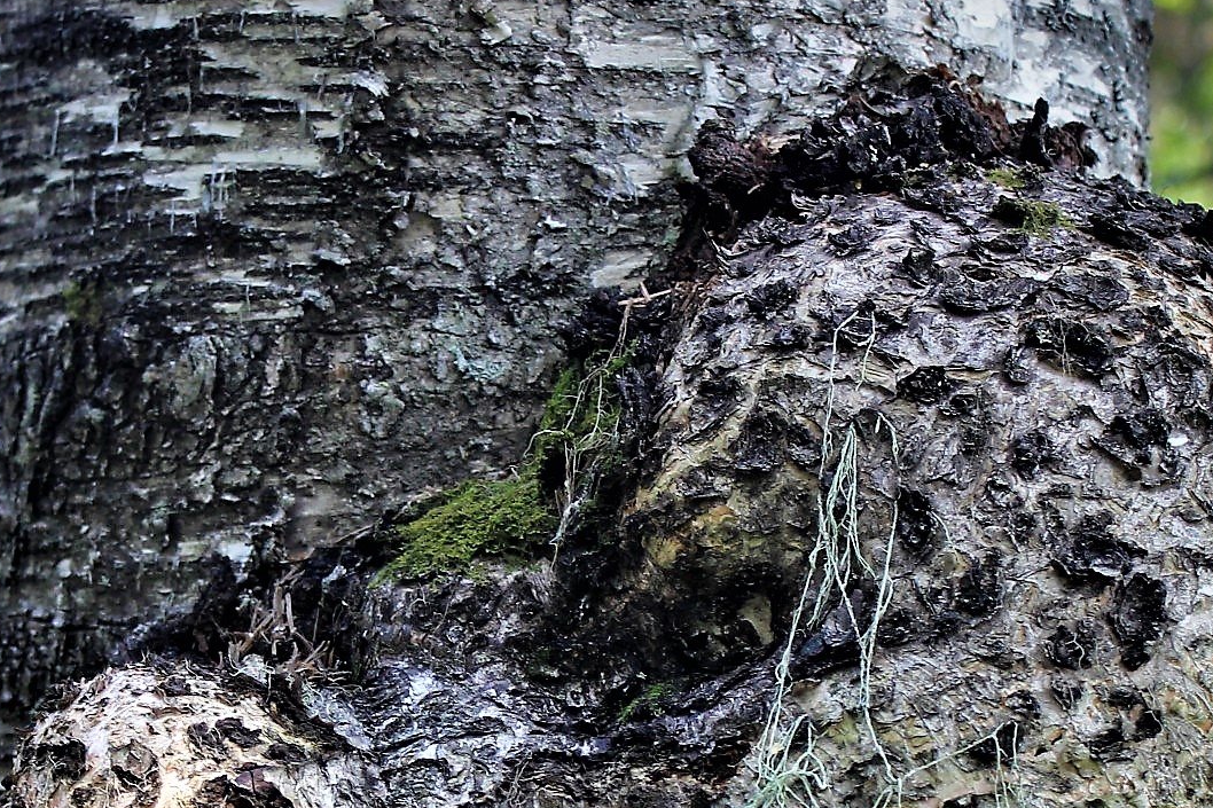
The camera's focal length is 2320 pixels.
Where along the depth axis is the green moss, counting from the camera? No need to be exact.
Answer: approx. 610 millimetres
